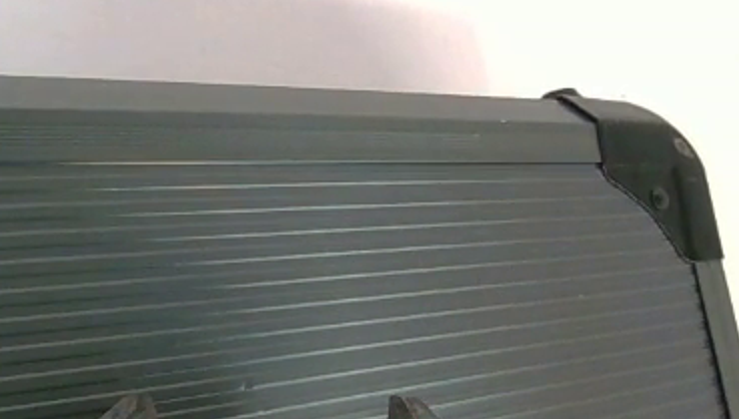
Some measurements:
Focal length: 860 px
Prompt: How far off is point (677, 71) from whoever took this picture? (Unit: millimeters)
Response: about 432 mm

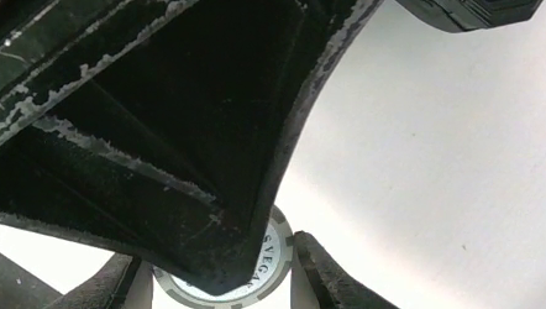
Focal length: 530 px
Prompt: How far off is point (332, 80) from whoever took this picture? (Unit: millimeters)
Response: about 253 mm

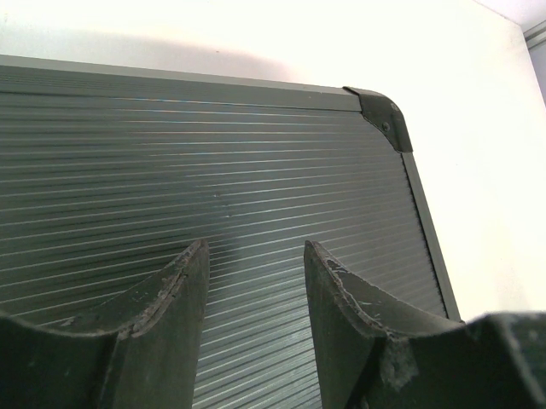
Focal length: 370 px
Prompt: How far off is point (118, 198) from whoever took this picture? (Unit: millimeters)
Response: about 148 mm

